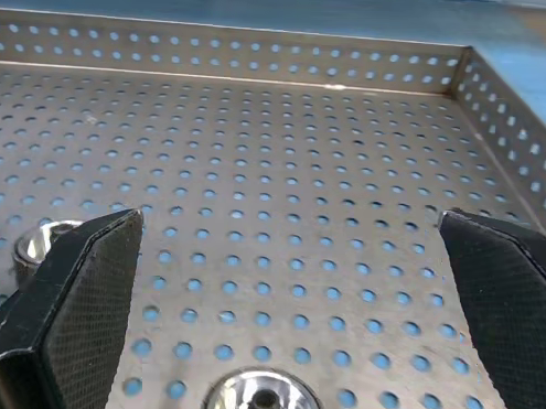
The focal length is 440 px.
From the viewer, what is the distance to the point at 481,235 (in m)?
0.089

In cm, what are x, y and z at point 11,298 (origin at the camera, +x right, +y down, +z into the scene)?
(-3.9, 1.4, 6.2)

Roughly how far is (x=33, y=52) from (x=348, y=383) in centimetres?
31.3

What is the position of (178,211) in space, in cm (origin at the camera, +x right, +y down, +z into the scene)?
(-4.8, 0.3, 21.8)

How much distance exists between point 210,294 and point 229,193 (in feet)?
0.217

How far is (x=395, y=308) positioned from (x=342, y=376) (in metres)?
0.041

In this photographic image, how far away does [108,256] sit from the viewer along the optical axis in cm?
7.9

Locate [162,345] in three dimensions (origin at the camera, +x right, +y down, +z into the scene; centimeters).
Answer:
(-4.1, 5.3, 16.1)

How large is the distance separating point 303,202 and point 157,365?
4.45 inches

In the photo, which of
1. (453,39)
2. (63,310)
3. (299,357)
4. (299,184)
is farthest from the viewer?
(453,39)

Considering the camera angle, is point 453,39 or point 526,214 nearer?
point 526,214

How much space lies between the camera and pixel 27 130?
25.2 cm

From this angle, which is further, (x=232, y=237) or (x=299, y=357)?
(x=232, y=237)

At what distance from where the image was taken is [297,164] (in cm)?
25.7

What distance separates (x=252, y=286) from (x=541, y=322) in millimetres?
128

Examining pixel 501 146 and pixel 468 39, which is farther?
pixel 468 39

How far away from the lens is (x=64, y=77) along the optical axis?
30.7cm

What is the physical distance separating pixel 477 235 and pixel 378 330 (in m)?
0.100

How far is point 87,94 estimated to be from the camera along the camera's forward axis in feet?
0.959

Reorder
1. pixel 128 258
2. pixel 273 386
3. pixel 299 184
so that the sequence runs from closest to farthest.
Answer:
pixel 128 258 < pixel 273 386 < pixel 299 184

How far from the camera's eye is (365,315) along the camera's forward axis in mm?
183

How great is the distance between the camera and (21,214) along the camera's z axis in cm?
20.1

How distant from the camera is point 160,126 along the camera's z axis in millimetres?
272
